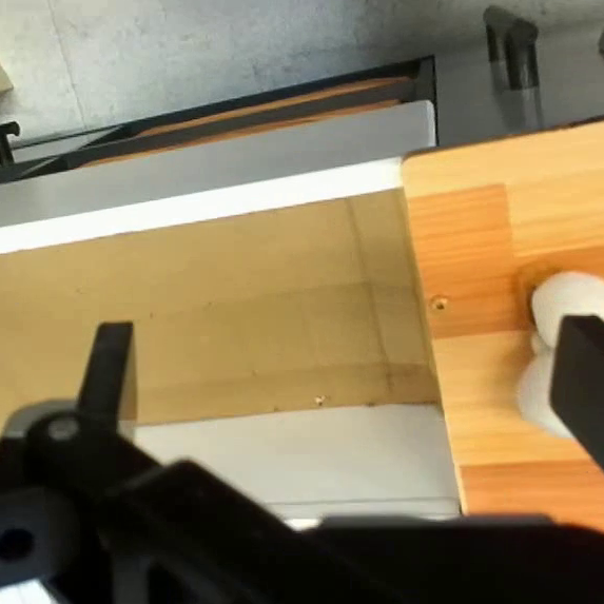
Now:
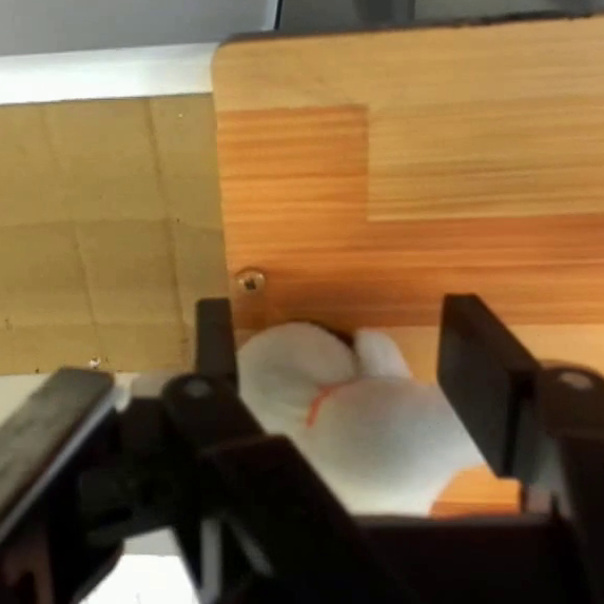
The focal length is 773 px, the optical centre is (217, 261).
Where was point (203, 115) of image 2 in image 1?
[393, 202]
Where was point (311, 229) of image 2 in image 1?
[476, 266]
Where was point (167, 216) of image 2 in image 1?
[367, 279]
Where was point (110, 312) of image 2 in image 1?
[328, 356]
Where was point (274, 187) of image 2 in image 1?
[449, 241]
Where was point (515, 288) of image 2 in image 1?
out of view
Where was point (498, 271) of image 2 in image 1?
out of view
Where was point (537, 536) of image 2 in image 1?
on the gripper
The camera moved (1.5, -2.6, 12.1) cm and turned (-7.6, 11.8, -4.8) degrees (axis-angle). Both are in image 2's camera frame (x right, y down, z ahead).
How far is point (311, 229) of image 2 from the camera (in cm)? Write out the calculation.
Match in image 1: (476, 266)
Lens distortion: small
Without the rotation = (476, 266) rotated by (7.6, -11.8, 4.8) degrees = (312, 179)
Parallax in y = 179 - 229 = -50 px
Pixels from centre = 179 - 261 = -82 px
Depth = (focal length × move down - pixels from centre × move ahead) / parallax = (773 × (-2.6) - (-82) × 12.1) / (-50) = (-2009.8 - (-992.2)) / (-50) = -1017.6 / (-50) = 20.4 cm
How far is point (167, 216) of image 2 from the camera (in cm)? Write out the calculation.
Match in image 1: (367, 279)
Lens distortion: small
Without the rotation = (367, 279) rotated by (7.6, -11.8, 4.8) degrees = (209, 182)
Parallax in x = 209 - 167 = 42 px
Pixels from centre = 209 - 217 = -8 px
Depth = (focal length × move right - pixels from centre × move ahead) / parallax = (773 × 1.5 - (-8) × 12.1) / 42 = (1159.5 - (-96.8)) / 42 = 1256.3 / 42 = 29.9 cm
